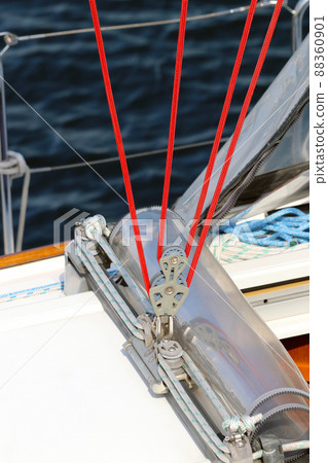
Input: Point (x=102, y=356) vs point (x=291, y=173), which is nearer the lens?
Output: point (x=102, y=356)
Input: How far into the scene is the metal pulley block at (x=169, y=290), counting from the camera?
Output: ~2.67 m
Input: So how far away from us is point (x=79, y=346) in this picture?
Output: ~2.84 m
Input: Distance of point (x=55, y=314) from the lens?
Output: ~2.94 m
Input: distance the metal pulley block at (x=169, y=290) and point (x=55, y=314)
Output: ~0.37 m
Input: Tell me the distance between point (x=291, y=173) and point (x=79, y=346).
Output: ~0.88 m
